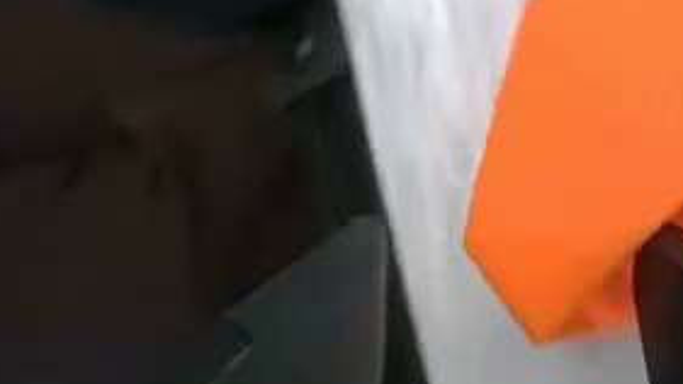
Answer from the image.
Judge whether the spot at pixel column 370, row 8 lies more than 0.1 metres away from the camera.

Yes.

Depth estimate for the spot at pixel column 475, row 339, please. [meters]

About 0.150 metres.

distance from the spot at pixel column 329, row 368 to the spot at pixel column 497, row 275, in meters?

About 0.047 metres.

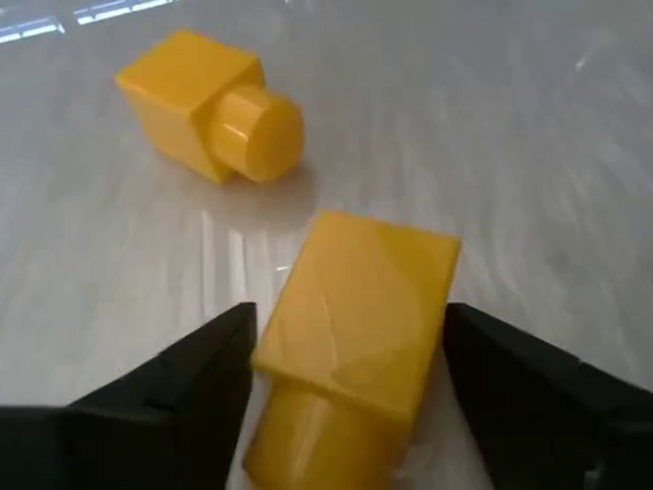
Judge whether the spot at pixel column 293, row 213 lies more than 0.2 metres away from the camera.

No.

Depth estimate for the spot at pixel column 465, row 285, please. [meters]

About 0.121 metres.

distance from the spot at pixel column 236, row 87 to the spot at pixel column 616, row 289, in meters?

About 0.117 metres.

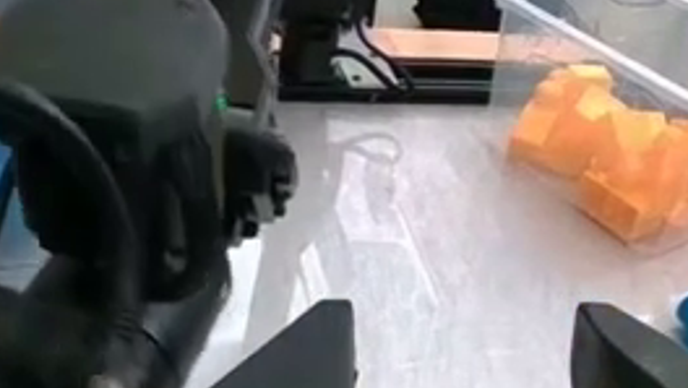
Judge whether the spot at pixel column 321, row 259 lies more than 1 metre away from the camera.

No.

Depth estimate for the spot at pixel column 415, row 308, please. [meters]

About 0.597 metres.

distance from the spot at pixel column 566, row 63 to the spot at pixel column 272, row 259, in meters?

About 0.290 metres.

